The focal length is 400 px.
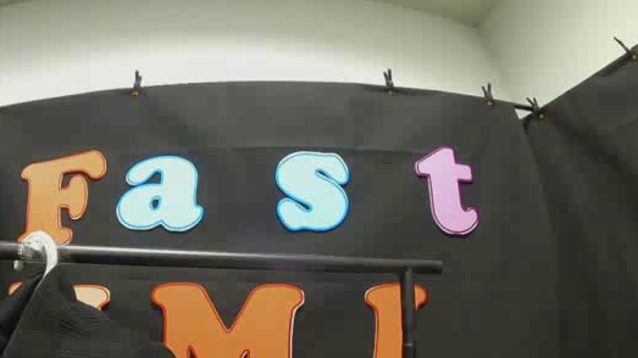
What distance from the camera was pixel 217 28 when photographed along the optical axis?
2203mm

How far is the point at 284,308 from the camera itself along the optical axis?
3.009ft

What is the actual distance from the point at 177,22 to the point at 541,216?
2.247 m

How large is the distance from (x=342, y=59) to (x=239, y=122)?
1.266 metres

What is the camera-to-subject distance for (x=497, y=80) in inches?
102.82

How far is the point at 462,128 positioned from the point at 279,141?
26.89 inches

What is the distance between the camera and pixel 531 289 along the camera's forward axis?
1.092 m

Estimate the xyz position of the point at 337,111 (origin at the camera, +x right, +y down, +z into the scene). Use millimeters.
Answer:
(71, -262, 1319)

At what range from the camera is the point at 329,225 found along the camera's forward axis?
3.559 ft

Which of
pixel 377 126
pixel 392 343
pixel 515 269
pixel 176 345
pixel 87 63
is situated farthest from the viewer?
pixel 87 63

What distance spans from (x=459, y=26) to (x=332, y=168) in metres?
2.563

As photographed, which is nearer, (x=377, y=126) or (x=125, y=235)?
(x=125, y=235)

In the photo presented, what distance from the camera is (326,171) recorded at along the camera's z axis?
3.862 ft

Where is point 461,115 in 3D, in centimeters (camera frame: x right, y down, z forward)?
(55.4, -29.6, 141.1)

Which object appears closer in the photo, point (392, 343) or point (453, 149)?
point (392, 343)

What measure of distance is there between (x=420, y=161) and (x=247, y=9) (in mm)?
1807

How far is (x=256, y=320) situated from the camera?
2.909 ft

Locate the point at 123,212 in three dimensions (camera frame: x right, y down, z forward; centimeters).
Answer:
(-55.3, 9.5, 100.9)

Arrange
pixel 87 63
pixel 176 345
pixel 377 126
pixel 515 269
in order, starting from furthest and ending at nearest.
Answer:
pixel 87 63 > pixel 377 126 > pixel 515 269 > pixel 176 345

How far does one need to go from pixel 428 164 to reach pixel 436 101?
13.54 inches

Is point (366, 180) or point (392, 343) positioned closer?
point (392, 343)

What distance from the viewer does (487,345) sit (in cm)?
98.1

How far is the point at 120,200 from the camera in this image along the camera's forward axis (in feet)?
3.371
